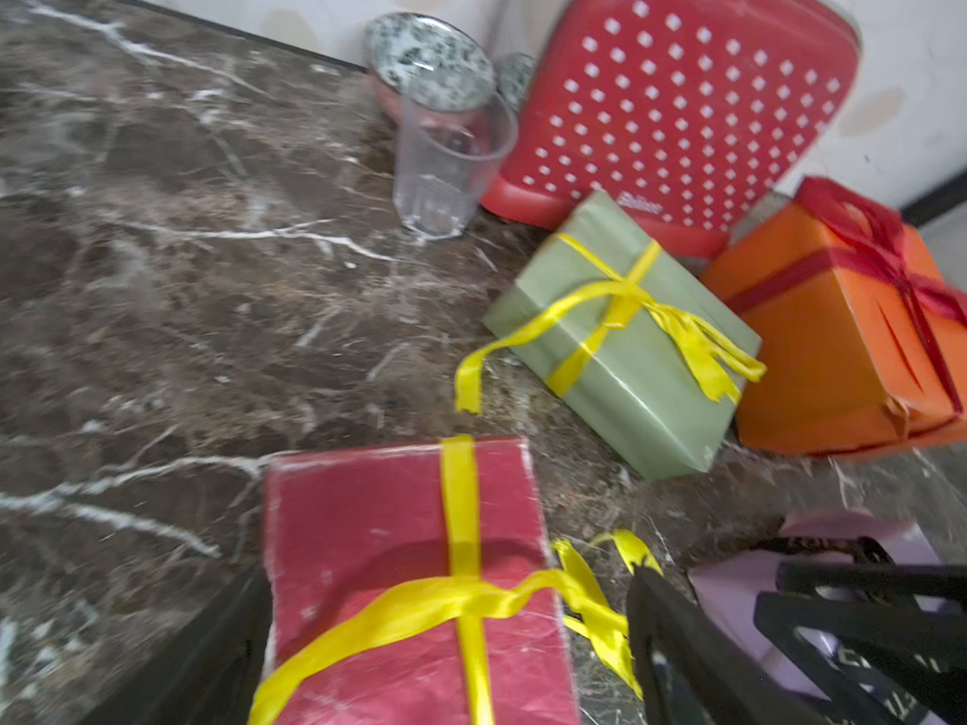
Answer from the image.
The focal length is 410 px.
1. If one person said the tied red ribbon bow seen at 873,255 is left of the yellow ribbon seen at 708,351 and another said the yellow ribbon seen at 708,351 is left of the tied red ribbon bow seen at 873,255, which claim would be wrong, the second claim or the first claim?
the first claim
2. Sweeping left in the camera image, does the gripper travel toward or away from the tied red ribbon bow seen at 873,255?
away from
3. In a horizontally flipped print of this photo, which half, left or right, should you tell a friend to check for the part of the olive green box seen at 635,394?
left
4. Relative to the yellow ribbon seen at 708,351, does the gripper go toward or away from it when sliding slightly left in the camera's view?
away from
